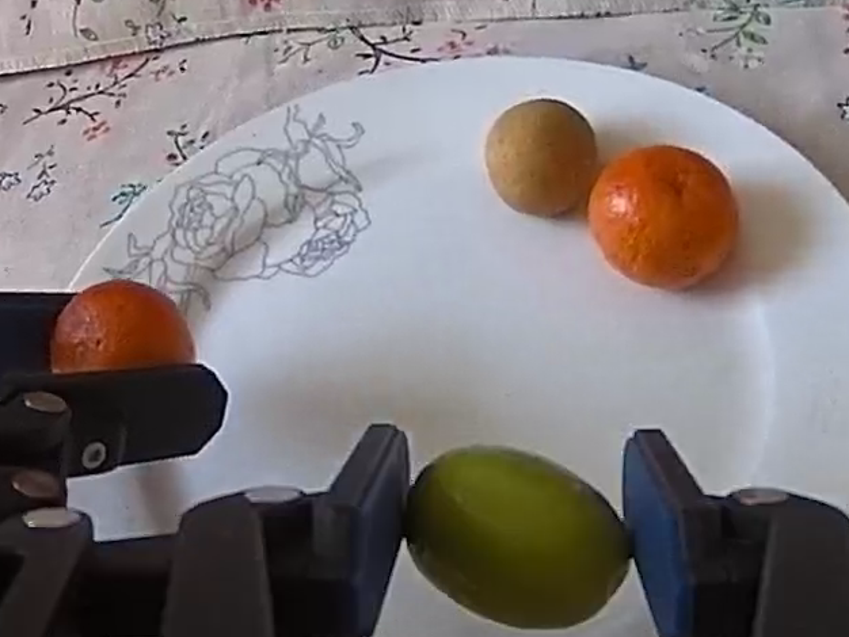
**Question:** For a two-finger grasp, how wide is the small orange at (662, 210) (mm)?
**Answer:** 34 mm

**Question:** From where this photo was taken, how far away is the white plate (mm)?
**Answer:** 254 mm

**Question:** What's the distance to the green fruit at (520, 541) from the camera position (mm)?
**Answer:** 126 mm

